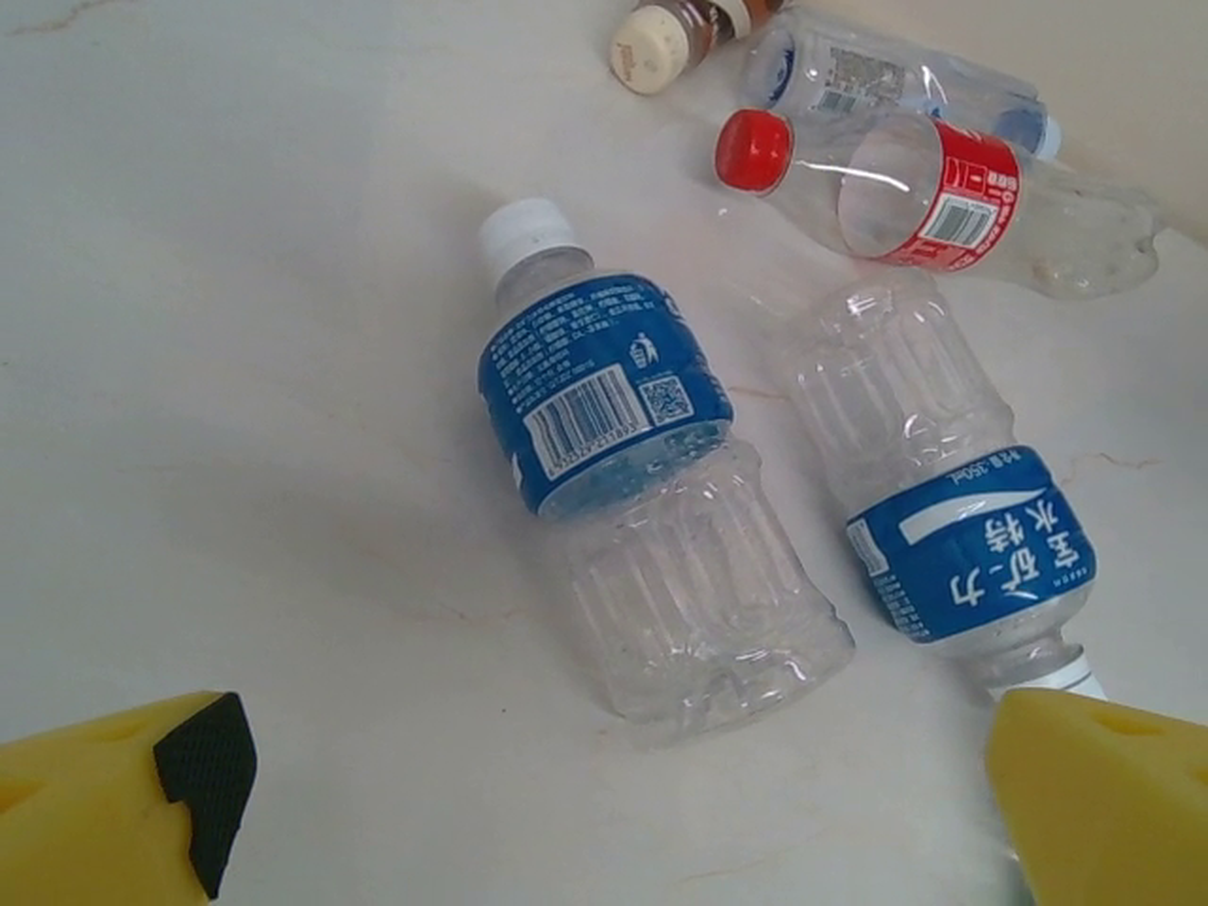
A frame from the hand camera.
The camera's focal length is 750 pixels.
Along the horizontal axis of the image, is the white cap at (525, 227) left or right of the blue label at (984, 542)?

left

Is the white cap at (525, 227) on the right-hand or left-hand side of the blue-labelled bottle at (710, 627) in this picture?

left

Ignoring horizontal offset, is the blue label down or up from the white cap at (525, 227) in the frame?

down

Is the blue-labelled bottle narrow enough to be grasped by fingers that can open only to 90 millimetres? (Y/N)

Y.

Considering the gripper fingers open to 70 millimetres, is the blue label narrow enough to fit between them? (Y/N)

Y.

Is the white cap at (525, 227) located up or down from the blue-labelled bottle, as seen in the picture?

up

